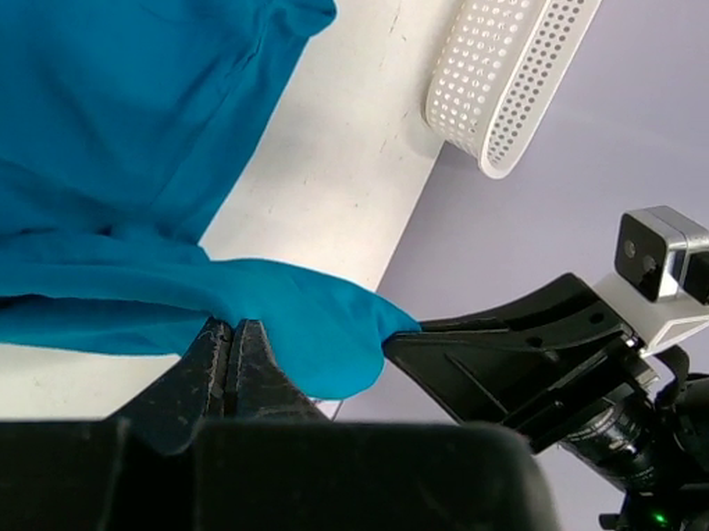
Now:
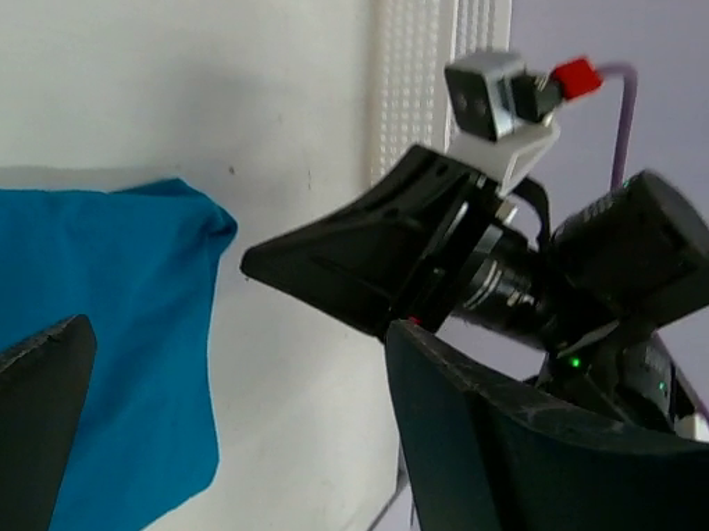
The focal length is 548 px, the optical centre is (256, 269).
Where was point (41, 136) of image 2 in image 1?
out of view
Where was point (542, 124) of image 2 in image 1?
moved
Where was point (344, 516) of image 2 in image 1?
hidden
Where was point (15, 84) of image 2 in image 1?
out of view
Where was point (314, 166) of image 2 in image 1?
[402, 15]
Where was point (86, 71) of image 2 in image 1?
out of view
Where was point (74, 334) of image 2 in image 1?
on the gripper
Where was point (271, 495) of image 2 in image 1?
hidden
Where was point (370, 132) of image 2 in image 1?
[452, 22]
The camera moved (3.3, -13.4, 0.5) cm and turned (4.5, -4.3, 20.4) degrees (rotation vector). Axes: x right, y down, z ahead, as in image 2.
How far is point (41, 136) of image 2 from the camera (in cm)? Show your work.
Match in image 1: out of view, so can't triangulate
Estimated depth ≈ 26.4 cm
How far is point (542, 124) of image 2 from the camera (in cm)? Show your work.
Match in image 1: it moved, so can't triangulate
Estimated depth ≈ 27.4 cm
